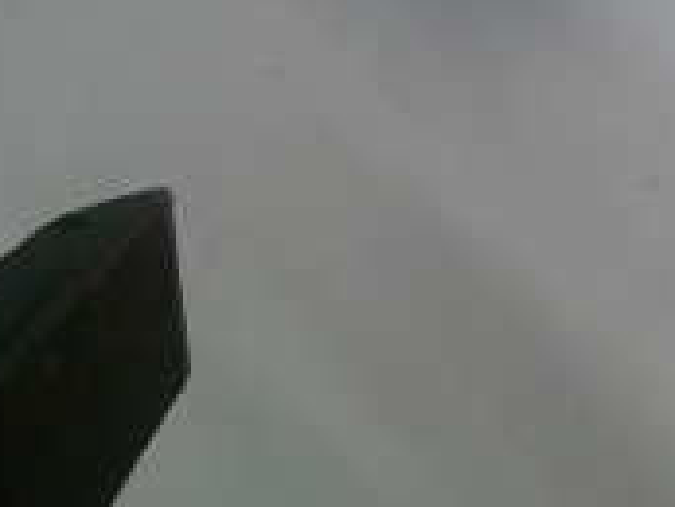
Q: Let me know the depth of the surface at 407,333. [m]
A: 0.277 m
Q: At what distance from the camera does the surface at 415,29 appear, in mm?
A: 288 mm
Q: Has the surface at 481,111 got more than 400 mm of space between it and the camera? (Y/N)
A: N
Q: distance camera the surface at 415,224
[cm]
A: 28.0 cm
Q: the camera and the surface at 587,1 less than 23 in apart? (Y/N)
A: Y
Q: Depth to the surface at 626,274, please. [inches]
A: 10.4 in
